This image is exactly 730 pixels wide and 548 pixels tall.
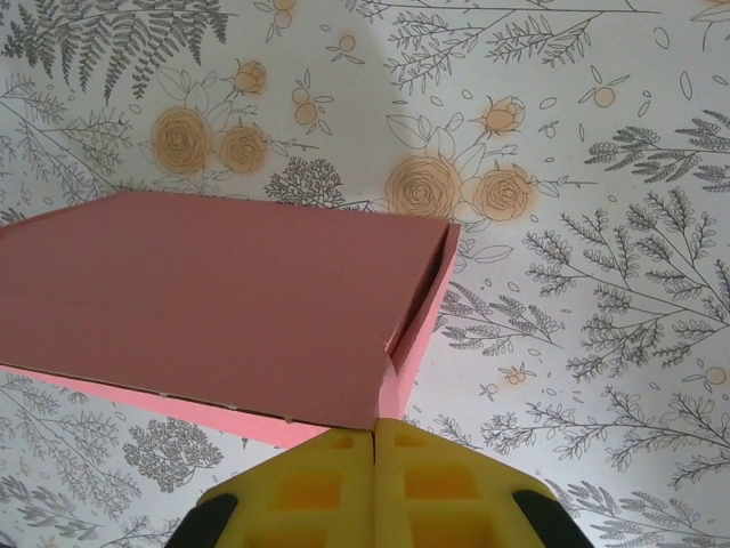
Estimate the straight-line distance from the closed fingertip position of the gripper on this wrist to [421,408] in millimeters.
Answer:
171

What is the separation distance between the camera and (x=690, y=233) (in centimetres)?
21.3

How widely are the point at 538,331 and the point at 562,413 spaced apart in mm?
47

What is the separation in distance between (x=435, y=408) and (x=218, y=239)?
15.2cm

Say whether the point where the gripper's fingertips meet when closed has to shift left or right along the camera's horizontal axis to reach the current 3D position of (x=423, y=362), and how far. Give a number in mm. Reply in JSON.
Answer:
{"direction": "right", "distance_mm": 30}

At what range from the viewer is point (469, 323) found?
243mm

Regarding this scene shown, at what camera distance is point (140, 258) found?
0.165 meters

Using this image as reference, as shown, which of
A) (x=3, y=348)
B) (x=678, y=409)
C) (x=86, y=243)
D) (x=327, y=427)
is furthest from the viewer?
(x=678, y=409)

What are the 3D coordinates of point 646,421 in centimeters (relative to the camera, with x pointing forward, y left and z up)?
(23.0, -14.5, -7.7)

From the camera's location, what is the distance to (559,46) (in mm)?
214

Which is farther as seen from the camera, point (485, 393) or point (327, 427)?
point (485, 393)

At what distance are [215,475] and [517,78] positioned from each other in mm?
301

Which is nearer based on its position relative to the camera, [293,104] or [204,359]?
[204,359]

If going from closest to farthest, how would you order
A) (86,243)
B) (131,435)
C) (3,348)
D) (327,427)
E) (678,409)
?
(327,427), (3,348), (86,243), (678,409), (131,435)

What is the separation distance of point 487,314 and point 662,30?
0.157 m

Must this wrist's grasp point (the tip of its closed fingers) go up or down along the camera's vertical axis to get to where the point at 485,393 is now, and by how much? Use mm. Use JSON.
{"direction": "down", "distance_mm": 31}

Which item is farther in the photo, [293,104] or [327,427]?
[293,104]

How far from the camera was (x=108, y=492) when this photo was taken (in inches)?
12.45

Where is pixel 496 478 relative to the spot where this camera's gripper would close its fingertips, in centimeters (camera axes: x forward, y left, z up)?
(-2.7, -1.8, 0.5)

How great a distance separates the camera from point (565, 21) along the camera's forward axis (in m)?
0.212

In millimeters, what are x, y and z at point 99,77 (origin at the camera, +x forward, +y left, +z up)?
(270, 165, 120)

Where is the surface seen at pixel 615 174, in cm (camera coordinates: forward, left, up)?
(21.7, -12.1, 4.9)

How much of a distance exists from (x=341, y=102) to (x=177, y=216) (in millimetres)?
105

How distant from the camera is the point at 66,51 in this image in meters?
0.273

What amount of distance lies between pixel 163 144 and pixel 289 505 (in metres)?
0.252

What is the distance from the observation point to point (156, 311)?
12.7 centimetres

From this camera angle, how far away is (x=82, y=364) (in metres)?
0.108
